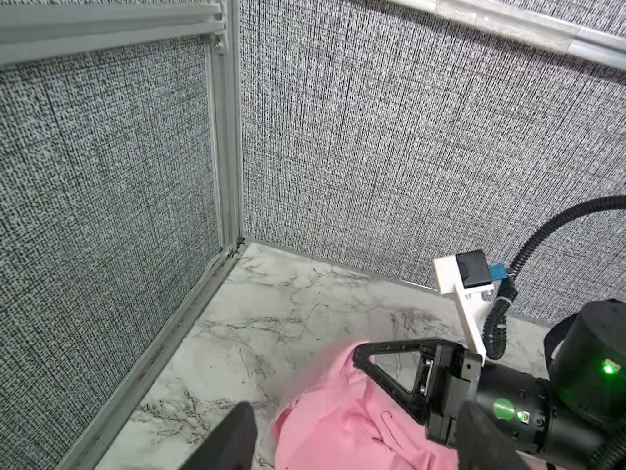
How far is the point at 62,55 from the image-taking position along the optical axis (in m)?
0.318

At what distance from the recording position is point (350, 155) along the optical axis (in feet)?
1.898

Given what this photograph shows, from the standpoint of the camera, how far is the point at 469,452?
2.96 inches

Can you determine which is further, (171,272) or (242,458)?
(171,272)

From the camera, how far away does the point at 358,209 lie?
63.5 centimetres

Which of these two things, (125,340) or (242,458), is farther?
(125,340)

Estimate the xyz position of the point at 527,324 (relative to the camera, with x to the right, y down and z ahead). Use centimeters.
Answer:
(46.8, 18.2, 60.3)

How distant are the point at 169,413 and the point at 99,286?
179mm

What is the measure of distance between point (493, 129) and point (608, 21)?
18.0 cm

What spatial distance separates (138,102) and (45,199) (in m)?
0.151

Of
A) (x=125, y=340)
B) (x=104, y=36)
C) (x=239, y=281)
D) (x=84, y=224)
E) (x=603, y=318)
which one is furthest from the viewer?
(x=239, y=281)

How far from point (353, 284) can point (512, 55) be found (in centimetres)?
45.7

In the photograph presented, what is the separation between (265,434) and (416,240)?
1.432 ft

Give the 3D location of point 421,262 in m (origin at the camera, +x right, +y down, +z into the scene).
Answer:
(0.248, 0.058, 0.661)

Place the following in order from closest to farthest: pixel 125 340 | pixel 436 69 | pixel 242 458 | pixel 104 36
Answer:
pixel 242 458 < pixel 104 36 < pixel 436 69 < pixel 125 340

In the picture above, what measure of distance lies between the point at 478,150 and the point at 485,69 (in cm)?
12.1

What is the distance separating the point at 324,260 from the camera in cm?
69.7

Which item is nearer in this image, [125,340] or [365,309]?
[125,340]

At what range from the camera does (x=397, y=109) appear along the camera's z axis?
1.676ft

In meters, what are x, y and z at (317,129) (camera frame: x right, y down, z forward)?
(0.013, -0.179, 0.569)

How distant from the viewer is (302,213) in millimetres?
678

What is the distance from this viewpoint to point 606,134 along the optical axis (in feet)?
1.430

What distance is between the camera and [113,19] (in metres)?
0.337
